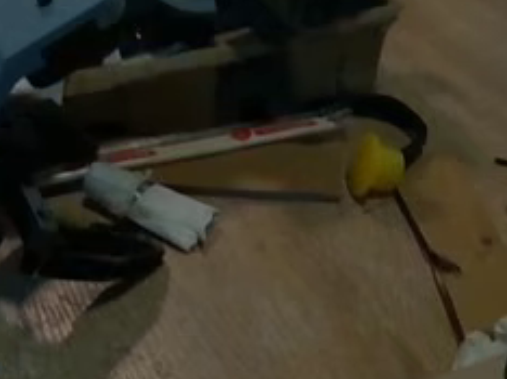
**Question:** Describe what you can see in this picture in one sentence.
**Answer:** A dim, blurry view of a wooden surface with a long box, a pale strip with red markings, a whitish rolled or wrapped item, a thin dark rod, a yellow object and some dark items on it.

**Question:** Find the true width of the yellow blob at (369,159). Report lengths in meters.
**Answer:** 0.027 m.

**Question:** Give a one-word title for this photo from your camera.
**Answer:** Clutter

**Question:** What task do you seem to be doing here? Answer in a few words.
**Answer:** Unclear, perhaps handling workbench items

